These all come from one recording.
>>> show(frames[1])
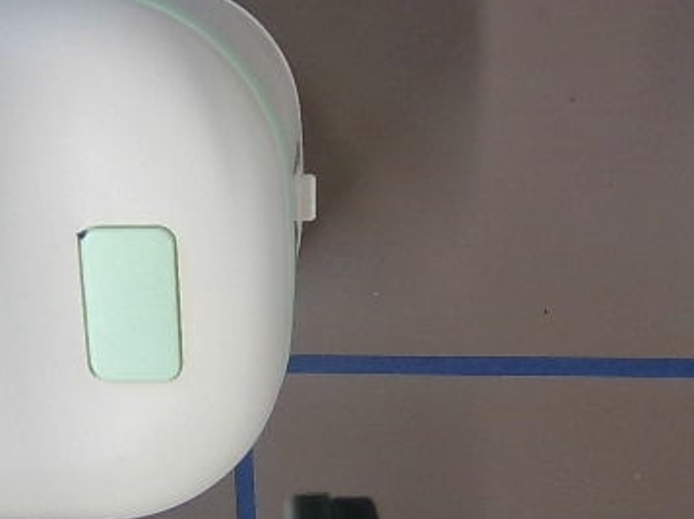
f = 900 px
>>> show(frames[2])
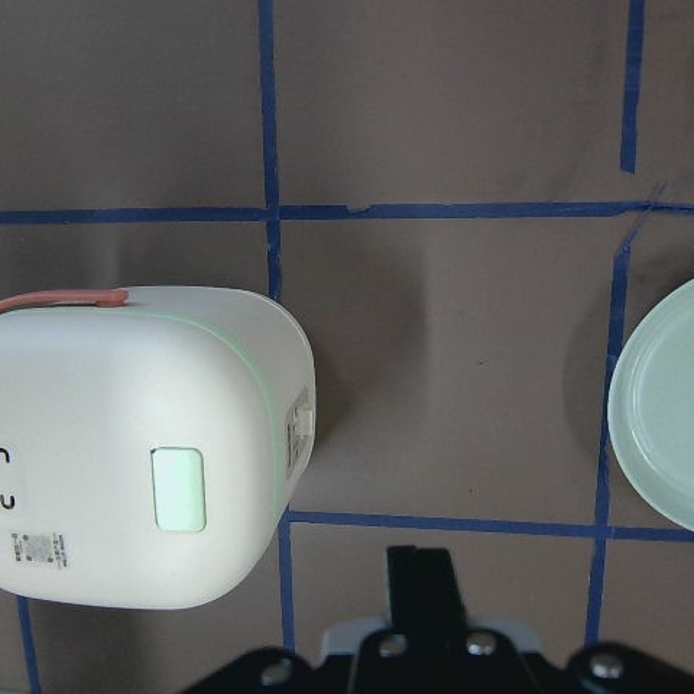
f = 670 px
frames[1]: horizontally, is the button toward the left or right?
left
